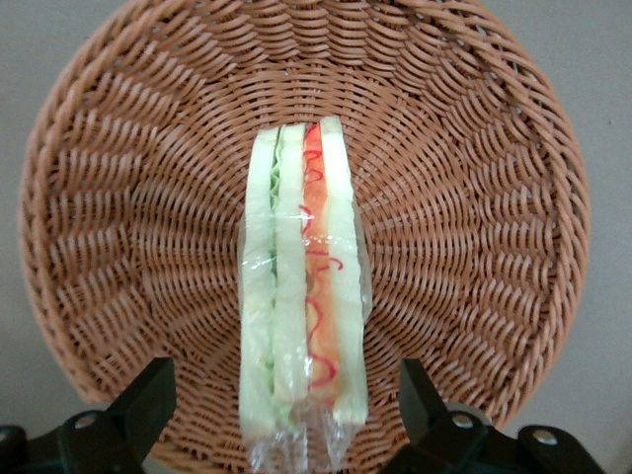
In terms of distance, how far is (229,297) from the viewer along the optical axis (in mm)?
242

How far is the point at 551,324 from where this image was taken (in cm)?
19.8

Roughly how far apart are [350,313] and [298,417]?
42 mm

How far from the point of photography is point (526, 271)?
0.211 meters

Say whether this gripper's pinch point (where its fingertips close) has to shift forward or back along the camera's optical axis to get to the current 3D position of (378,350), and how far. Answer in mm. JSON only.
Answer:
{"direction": "forward", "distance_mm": 90}

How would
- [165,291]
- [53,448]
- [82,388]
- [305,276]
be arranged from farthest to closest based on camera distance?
[165,291], [82,388], [305,276], [53,448]

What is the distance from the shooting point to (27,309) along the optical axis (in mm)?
260

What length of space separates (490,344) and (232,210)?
0.173 m

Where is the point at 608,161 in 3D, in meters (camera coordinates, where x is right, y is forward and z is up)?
(0.184, 0.241, 0.051)

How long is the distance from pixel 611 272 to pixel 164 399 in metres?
0.282

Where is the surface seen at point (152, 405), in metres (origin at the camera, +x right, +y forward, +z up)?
(-0.056, 0.128, -0.055)

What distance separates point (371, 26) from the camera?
18.7 centimetres

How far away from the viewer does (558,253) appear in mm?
193

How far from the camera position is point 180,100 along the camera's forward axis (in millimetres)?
215

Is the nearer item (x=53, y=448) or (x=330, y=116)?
(x=53, y=448)

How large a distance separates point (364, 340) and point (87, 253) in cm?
17.6

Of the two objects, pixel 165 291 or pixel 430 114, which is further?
pixel 165 291

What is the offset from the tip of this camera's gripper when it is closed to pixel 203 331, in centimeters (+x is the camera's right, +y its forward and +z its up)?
(-6.3, 8.5, -0.6)

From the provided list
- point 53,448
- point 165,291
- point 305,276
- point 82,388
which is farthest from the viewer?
point 165,291

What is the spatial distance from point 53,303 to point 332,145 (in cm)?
16.9

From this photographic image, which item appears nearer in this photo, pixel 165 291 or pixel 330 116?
pixel 330 116

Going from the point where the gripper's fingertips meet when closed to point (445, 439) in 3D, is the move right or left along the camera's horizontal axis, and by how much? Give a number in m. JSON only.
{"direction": "right", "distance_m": 0.044}

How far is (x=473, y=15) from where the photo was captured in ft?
0.562

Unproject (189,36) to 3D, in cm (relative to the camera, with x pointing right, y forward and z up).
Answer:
(-6.3, 18.5, 10.0)

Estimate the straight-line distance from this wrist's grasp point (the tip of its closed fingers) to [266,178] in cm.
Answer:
8.5

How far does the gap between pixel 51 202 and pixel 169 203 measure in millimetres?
59

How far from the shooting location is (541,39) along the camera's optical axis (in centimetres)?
22.6
